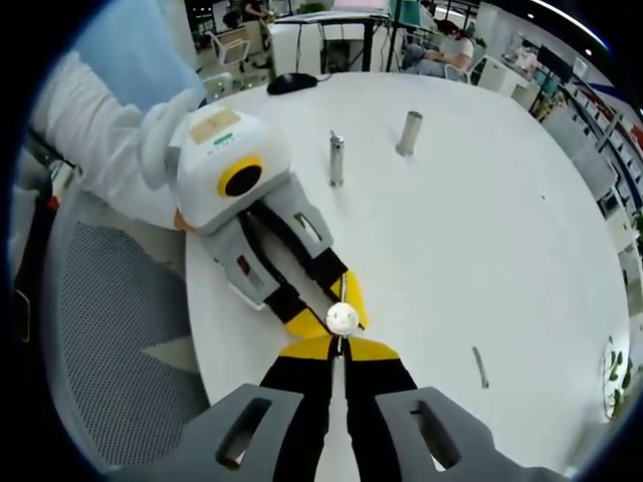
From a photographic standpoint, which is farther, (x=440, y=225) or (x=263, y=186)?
(x=440, y=225)

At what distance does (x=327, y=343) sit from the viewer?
0.10m

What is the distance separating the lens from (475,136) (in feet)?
1.02

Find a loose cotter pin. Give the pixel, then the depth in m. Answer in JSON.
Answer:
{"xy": [480, 368], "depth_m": 0.150}

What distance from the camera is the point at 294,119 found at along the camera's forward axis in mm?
304

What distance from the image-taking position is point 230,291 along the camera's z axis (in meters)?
0.19

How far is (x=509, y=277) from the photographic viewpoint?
191mm

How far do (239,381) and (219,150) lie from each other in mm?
184

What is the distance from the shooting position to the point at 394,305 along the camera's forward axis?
0.600 ft

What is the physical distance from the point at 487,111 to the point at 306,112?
1.643 feet

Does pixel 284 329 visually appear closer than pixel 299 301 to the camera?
No

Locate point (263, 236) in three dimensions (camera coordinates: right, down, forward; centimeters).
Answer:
(-7.0, -0.8, 20.9)

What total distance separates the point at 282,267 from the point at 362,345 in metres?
0.12

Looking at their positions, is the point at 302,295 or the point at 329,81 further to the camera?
the point at 329,81

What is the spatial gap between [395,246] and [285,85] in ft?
1.26

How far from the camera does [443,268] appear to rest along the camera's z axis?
19.8 cm

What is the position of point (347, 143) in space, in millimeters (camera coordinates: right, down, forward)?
(21, -143, 276)

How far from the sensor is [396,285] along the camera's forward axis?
19.1cm
